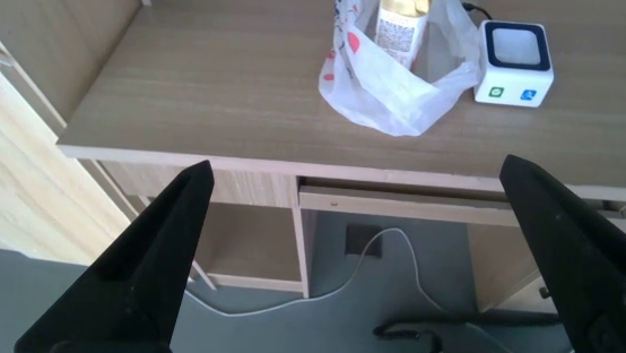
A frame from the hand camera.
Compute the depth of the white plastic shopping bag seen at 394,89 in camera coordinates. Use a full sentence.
Looking through the camera, the white plastic shopping bag seen at 394,89 is about 444 millimeters away.
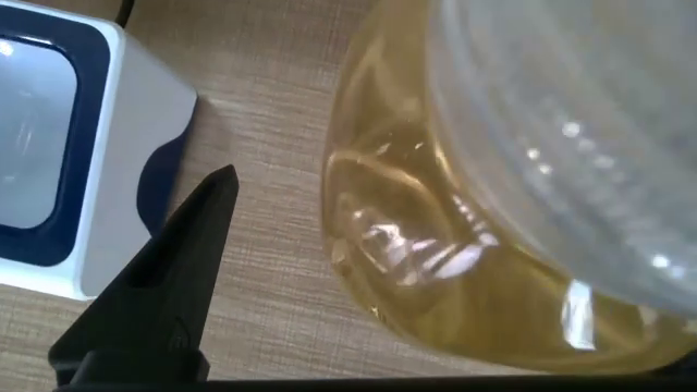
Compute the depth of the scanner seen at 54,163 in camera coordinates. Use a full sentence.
Looking through the camera, the scanner seen at 54,163 is about 122 millimeters away.
